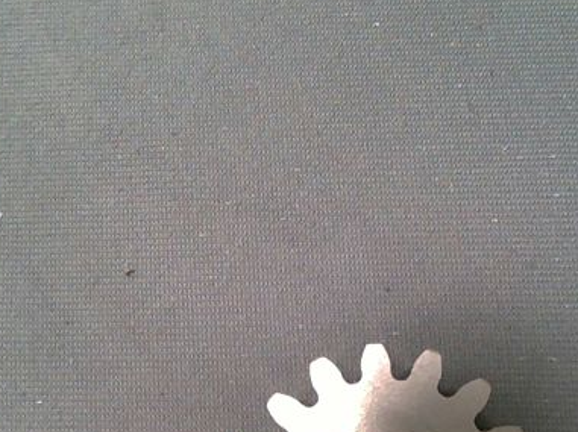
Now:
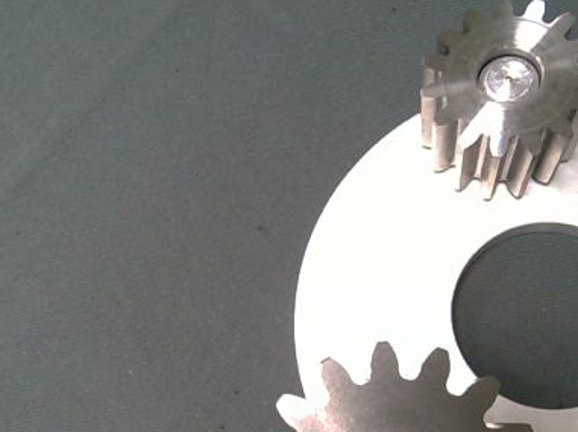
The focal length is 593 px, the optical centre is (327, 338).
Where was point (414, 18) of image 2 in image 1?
out of view
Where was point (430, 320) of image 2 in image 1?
out of view
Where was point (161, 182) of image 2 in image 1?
out of view
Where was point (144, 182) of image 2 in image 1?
out of view
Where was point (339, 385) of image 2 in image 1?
moved
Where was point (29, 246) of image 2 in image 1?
out of view
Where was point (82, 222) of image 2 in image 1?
out of view
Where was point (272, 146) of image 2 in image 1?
out of view
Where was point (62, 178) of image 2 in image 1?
out of view
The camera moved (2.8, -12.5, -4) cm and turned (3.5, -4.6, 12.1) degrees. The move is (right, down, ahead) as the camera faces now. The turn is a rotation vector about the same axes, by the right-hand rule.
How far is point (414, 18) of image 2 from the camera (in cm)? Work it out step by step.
Same point in image 1: out of view, so can't triangulate
Depth by eye ≈ 18.2 cm
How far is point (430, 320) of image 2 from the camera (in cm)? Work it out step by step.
Same point in image 1: out of view, so can't triangulate
Depth by eye ≈ 16.0 cm
